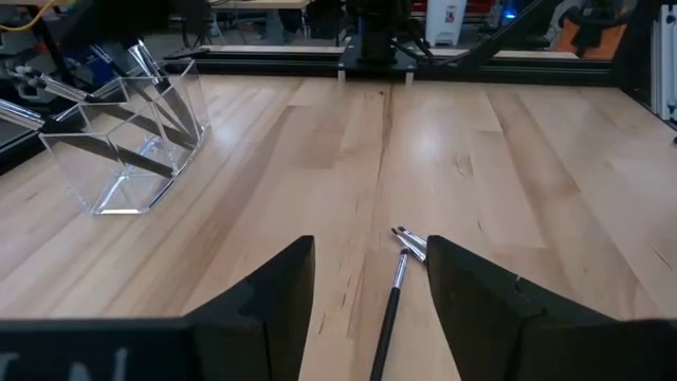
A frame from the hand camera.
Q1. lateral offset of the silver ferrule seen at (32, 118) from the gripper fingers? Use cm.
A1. 24.6cm left

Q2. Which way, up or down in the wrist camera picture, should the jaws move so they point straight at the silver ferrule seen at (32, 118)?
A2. Up

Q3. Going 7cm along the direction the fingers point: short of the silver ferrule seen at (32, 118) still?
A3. Yes

